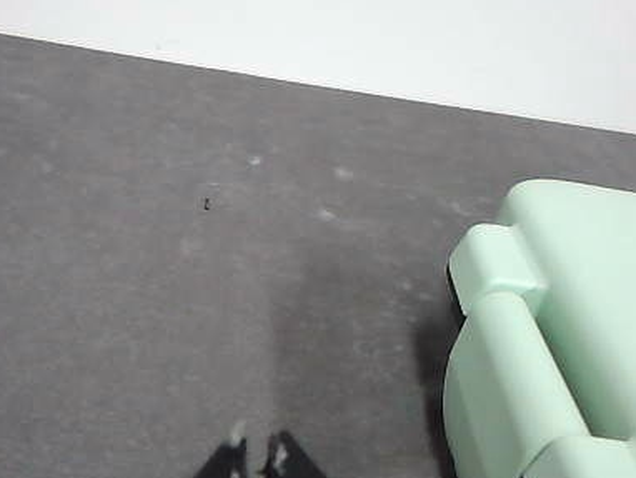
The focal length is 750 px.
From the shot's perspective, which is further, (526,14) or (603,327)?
(526,14)

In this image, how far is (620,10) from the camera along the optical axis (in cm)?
70.4

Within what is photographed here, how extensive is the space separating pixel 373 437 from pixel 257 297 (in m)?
0.105

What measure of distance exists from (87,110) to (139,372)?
0.305 metres

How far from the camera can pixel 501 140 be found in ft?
2.215

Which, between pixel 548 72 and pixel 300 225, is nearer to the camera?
pixel 300 225

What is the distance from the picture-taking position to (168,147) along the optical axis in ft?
1.748

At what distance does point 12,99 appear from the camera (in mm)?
554

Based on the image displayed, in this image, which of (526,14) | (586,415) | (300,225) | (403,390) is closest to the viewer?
(586,415)

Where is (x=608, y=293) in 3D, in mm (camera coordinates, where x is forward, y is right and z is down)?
(270, 100, 19)

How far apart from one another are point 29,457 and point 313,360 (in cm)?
13.6

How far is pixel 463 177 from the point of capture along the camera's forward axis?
0.585 meters

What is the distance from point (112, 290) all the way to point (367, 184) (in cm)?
23.0

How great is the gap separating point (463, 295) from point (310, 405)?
0.265ft

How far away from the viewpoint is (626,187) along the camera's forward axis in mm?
629

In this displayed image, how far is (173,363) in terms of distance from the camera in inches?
12.95

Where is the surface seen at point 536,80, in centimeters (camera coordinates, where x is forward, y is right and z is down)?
(73.3, 20.2, -14.6)

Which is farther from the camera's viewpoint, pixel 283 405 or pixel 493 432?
pixel 283 405

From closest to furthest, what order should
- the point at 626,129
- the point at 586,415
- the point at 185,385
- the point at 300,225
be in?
the point at 586,415 → the point at 185,385 → the point at 300,225 → the point at 626,129

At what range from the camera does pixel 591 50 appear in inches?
28.38

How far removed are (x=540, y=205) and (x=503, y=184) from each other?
26.5 cm

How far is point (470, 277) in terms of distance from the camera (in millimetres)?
301

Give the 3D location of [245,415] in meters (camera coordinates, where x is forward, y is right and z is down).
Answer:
(0.310, -0.030, 0.073)
